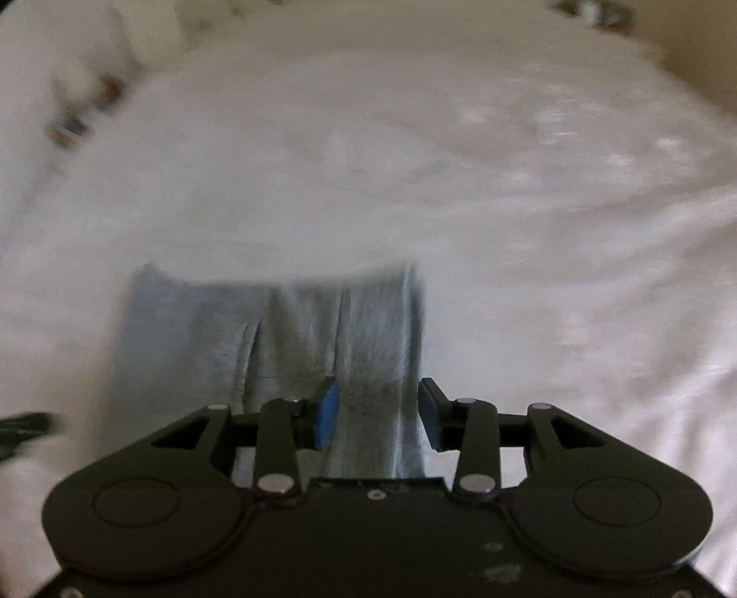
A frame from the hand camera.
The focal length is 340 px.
In this photo, of point (x=458, y=116) and point (x=476, y=215), the more distant one is point (x=458, y=116).
Along the camera's viewing axis, point (x=222, y=238) is 35.2 cm out.
Relative to the camera, point (x=123, y=306) sits at a depth of 32.8 cm.
Seen from the camera, point (x=190, y=323) lies at a depth of 29.9 cm.
In this image, the depth of point (x=397, y=188) is roughly 34.4 cm.
